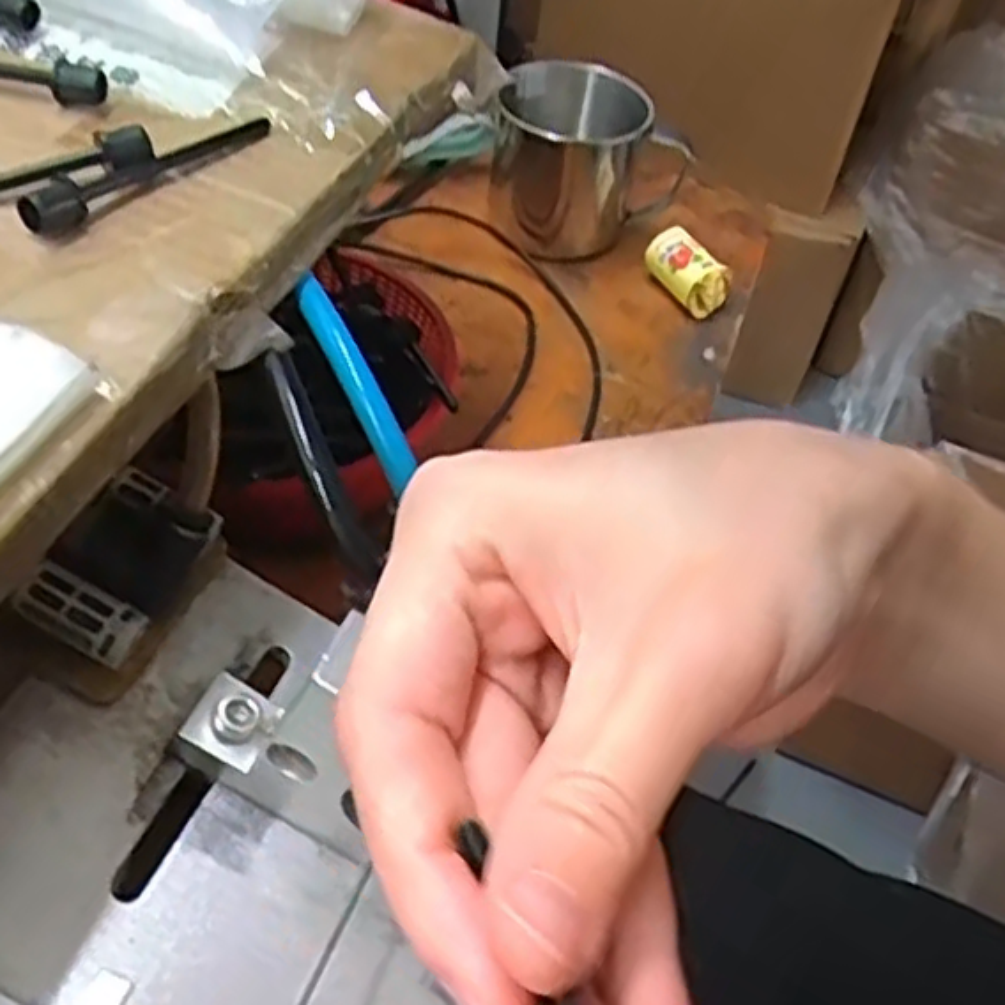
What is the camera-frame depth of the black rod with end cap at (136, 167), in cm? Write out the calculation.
Opposite edges: (30, 231), (265, 116)
Actual size across the view: about 6.4 cm
Size in the image = sqrt((265 - 30)^2 + (231 - 116)^2) = 262 px
Focal length: about 1030 px
Distance = focal length * actual size / size in the image = 1030 * 6.4 / 262 = 25.2 cm
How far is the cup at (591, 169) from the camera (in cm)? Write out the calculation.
Opposite edges: (491, 160), (693, 160)
Actual size across the view: about 10.0 cm
Size in the image = 693 - 491 = 202 px
Distance = focal length * actual size / size in the image = 1030 * 10.0 / 202 = 51.0 cm
